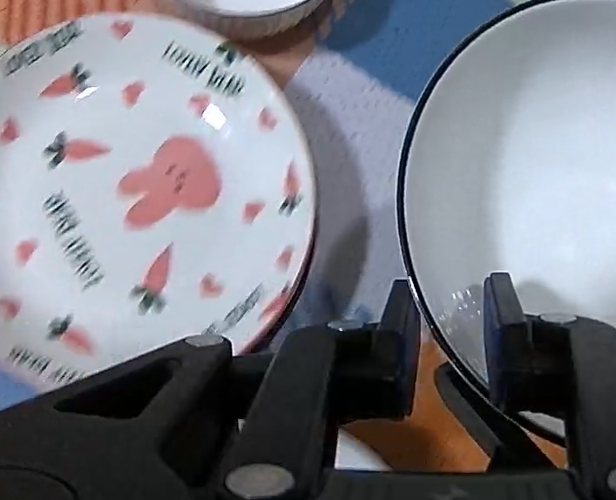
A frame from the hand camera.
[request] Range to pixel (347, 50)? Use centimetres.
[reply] ~39.9 cm.
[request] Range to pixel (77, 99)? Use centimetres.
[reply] ~33.6 cm.
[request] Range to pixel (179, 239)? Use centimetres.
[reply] ~32.6 cm.
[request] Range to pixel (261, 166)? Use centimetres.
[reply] ~33.4 cm.
